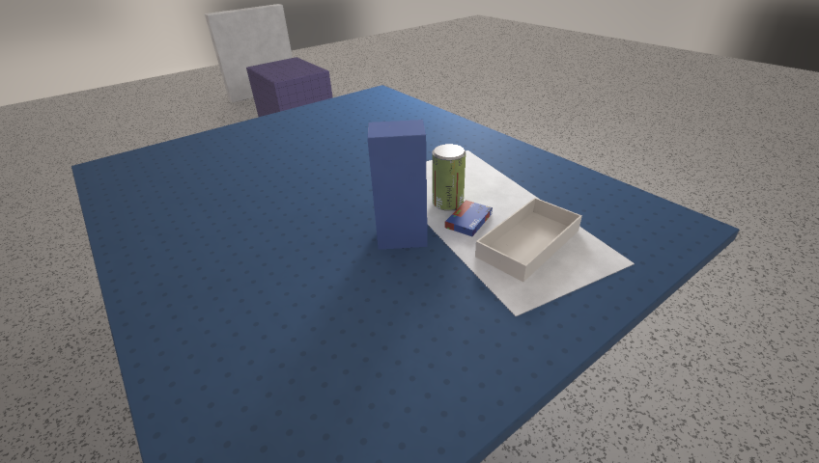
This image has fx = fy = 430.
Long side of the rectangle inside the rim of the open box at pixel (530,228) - 18.6 centimeters
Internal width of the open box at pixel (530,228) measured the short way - 9.3 centimeters
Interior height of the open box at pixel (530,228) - 3.2 centimeters
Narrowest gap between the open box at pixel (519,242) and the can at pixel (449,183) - 11.8 centimeters
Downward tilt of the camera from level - 36 deg
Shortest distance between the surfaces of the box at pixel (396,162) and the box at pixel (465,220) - 3.8 centimeters
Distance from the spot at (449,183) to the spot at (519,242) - 17.7 centimeters
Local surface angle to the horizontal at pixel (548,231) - 0 deg
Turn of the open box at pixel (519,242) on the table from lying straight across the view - 46 deg
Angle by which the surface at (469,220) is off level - 0 deg
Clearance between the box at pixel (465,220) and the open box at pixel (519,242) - 3.9 centimeters
